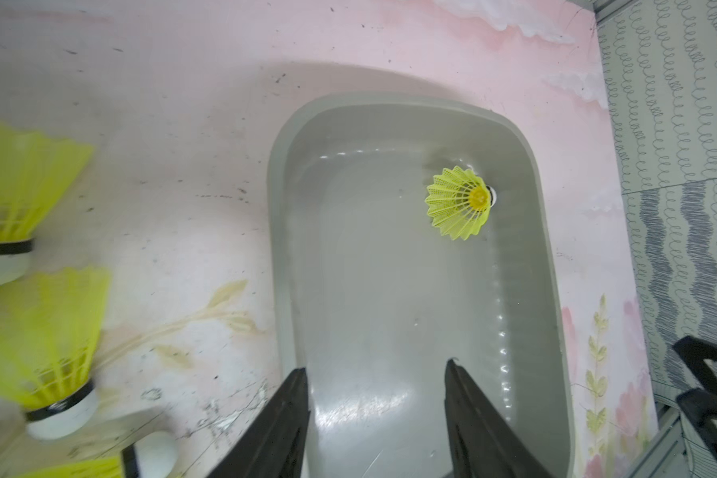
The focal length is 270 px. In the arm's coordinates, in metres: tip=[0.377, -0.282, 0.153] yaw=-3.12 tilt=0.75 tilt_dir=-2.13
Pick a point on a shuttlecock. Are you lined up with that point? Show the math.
Shuttlecock: at (64, 303)
Spot straight below the gripper: (301, 323)
Error right in the image ≈ -0.126 m
Error up in the image ≈ 0.022 m
Image right, in the arm's axes = (cos(yaw), sin(yaw)) = (cos(-3.12), sin(-3.12)) = (-1.000, -0.022)
Image up, in the arm's axes = (-sin(yaw), cos(yaw)) = (0.022, -1.000)
Move = error right × image right + error up × image up = -0.126 × (-1.000, -0.022) + 0.022 × (0.022, -1.000) = (0.126, -0.019) m
New position = tip + move = (0.377, -0.282) + (0.126, -0.019) = (0.503, -0.301) m
Distance to move = √(0.126² + (-0.019)²) = 0.127 m
Lined up (within 0.02 m)? 0.127 ≥ 0.02, so no
